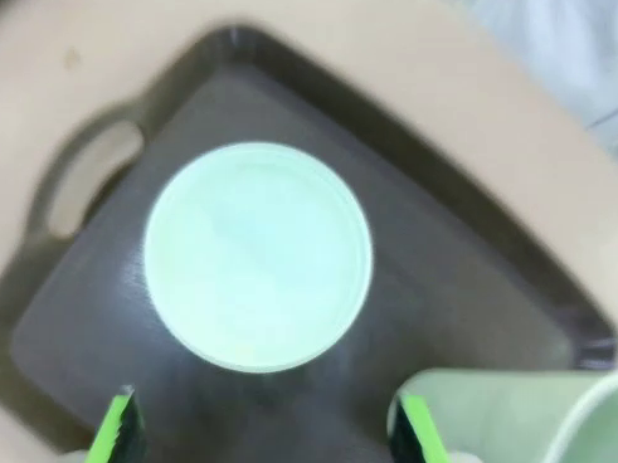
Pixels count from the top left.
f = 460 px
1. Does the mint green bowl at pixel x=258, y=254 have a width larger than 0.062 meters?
yes
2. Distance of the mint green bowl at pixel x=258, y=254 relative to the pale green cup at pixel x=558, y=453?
approx. 0.175 meters
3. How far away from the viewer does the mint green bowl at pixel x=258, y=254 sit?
approx. 0.246 meters
